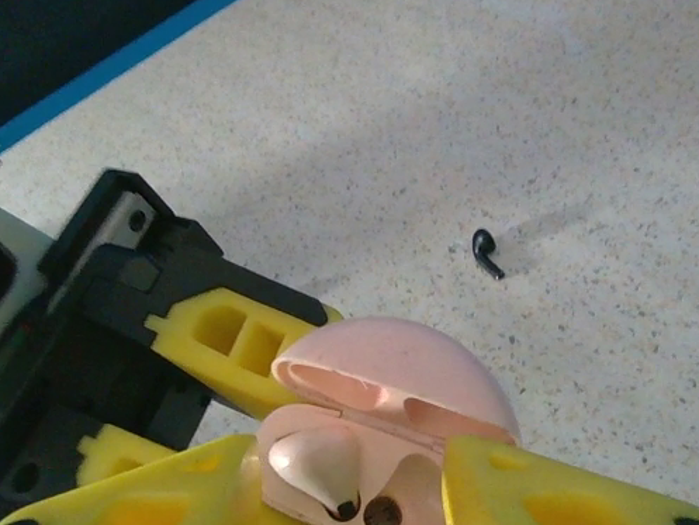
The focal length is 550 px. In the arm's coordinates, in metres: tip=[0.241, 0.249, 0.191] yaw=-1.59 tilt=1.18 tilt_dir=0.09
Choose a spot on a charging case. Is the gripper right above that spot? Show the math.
Charging case: at (400, 387)
Going straight down, the gripper lands at: (362, 480)
Error right in the image ≈ 0.010 m
Error up in the image ≈ 0.010 m
Image right, in the arm's axes = (cos(yaw), sin(yaw)) = (cos(-1.59), sin(-1.59)) = (-0.019, -1.000)
Image up, in the arm's axes = (-sin(yaw), cos(yaw)) = (1.000, -0.019)
Move = error right · image right + error up · image up = 0.010 · (-0.019, -1.000) + 0.010 · (1.000, -0.019) = (0.010, -0.010) m
Goal = tip + move = (0.241, 0.249) + (0.010, -0.010) = (0.251, 0.239) m
Length of the move = √(0.010² + (-0.010)²) = 0.014 m
Lined up (within 0.02 m)? 0.014 < 0.02, so yes
